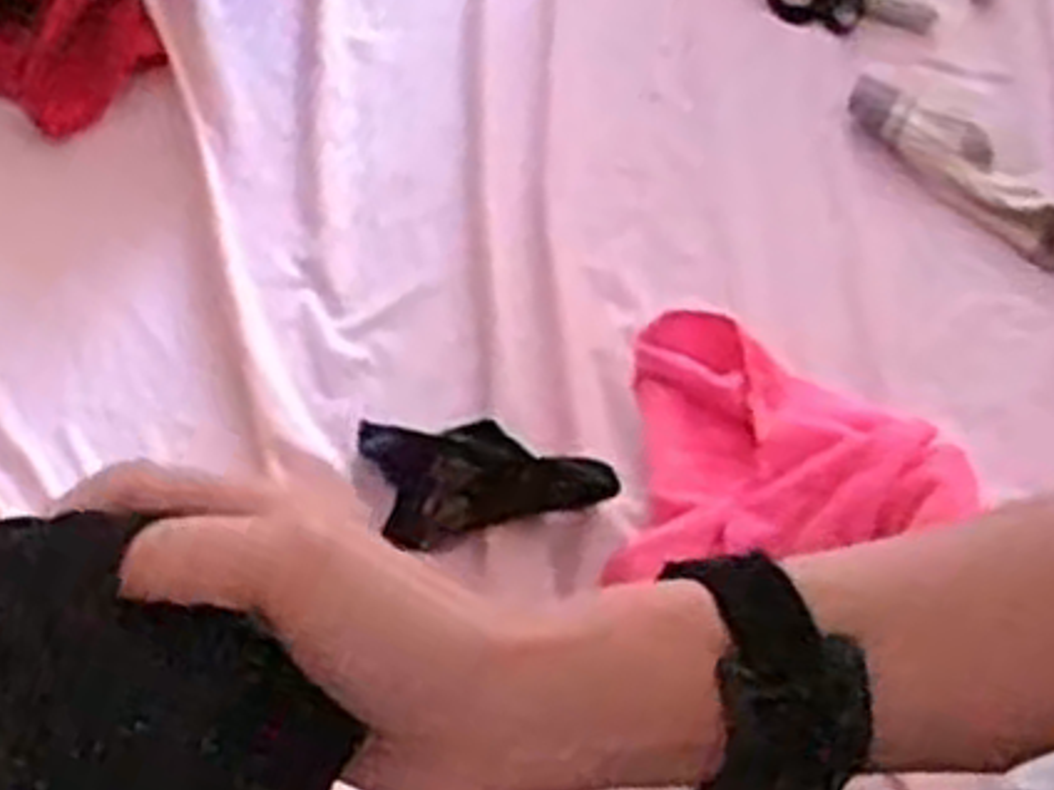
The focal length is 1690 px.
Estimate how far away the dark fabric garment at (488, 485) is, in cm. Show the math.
Edge pixels: (375, 476), (617, 473)
Actual size ≈ 12.9 cm
Size in the image = √((617 − 375)² + (476 − 473)²) = 242 px
Distance from the camera = focal length × actual size ÷ size in the image = 1690 × 12.9 ÷ 242 = 90.1 cm
